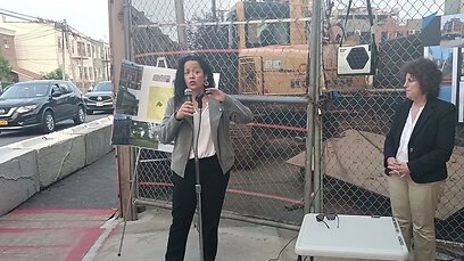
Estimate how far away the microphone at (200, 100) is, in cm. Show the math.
Edge pixels: (202, 92), (199, 109)
Real span parallel to the image plane: about 10.6 cm
Apparent span = sqrt((202 - 199)^2 + (109 - 92)^2) = 17 px
Focal length: about 430 px
Distance from the camera = focal length * real span / apparent span = 430 * 10.6 / 17 = 268.1 cm
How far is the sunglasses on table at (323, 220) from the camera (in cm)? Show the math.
Edge pixels: (315, 219), (339, 219)
Real span parallel to the image plane: about 17.3 cm
Apparent span = 339 - 315 = 24 px
Distance from the camera = focal length * real span / apparent span = 430 * 17.3 / 24 = 310.0 cm
